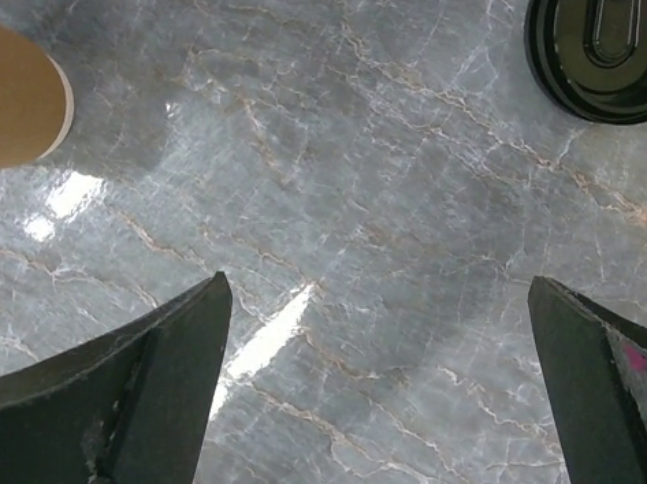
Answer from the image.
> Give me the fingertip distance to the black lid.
20.0 centimetres from the fingertips.
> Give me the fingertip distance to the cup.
17.4 centimetres from the fingertips.
